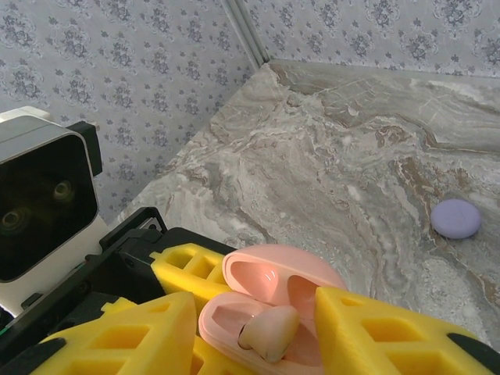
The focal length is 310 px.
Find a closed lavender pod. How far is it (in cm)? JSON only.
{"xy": [458, 218], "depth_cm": 35.1}
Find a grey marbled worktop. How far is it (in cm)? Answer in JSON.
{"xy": [351, 141], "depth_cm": 51.6}
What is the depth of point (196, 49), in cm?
73.8
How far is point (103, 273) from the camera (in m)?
0.130
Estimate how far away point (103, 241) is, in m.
0.144
